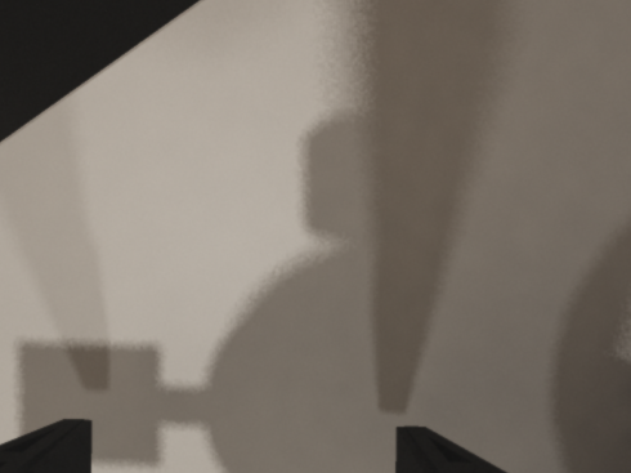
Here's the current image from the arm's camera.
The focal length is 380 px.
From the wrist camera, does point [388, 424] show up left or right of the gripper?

right

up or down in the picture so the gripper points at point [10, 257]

up

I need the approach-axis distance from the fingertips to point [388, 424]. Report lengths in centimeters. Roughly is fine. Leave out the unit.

1

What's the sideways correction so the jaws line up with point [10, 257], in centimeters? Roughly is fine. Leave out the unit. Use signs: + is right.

-7

